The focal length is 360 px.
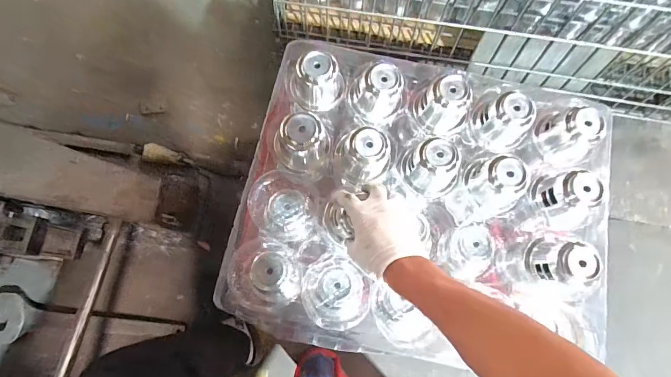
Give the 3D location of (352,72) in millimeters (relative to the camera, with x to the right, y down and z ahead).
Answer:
(29, -200, 620)

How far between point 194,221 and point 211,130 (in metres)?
0.285

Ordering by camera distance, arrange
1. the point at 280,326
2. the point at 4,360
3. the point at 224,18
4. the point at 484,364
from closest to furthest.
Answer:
the point at 484,364
the point at 280,326
the point at 4,360
the point at 224,18

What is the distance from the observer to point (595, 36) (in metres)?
0.917

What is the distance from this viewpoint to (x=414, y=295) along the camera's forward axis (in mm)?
395

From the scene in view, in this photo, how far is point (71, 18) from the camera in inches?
47.85

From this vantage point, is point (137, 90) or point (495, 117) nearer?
point (495, 117)

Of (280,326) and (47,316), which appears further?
(47,316)

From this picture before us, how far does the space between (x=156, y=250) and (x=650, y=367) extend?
1.317 metres

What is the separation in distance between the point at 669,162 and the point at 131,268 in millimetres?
1554

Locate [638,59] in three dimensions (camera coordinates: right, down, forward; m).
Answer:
(0.717, -0.305, 0.851)

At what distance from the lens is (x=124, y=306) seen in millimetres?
946

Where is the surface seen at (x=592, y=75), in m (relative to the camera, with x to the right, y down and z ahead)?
(0.612, -0.269, 0.857)

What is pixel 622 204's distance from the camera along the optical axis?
1027 millimetres

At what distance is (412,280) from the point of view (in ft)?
1.308

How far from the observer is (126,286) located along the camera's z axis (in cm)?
95.3

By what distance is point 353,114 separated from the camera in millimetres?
618

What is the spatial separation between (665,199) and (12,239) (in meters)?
1.501

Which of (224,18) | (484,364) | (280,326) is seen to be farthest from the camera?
(224,18)

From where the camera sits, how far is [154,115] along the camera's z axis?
1.053 metres

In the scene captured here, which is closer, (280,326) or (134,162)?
(280,326)

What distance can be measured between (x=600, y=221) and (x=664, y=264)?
640 mm

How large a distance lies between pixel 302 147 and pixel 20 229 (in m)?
0.458
